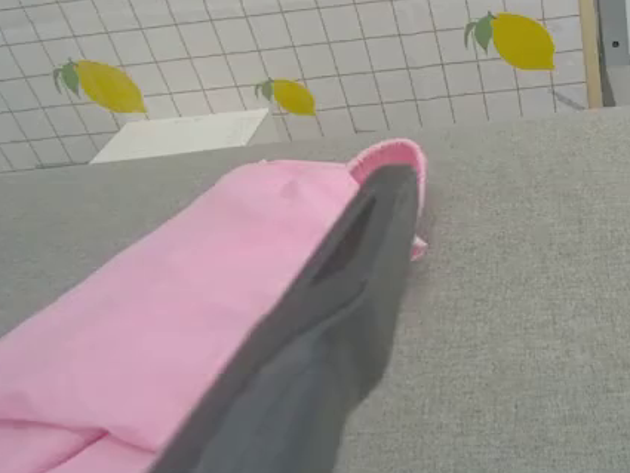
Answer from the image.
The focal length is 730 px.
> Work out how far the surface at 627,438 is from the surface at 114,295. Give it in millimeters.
Roughly 226 millimeters.
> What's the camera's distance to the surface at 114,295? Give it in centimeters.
I'd estimate 36.3 centimeters.
